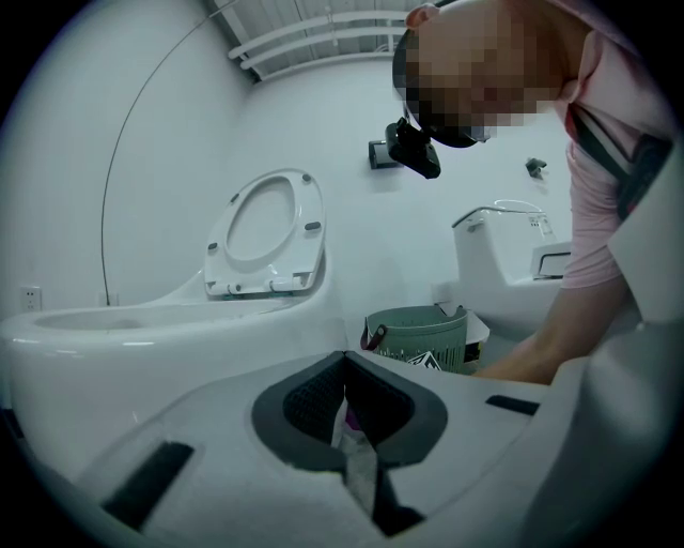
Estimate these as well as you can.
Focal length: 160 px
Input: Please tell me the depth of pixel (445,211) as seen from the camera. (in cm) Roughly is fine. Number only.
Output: 70
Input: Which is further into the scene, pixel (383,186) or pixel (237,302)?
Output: pixel (383,186)
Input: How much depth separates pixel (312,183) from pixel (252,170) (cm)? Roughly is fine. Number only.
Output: 45
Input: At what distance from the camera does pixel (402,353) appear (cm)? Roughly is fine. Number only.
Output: 39
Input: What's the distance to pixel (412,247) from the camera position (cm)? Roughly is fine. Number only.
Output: 71
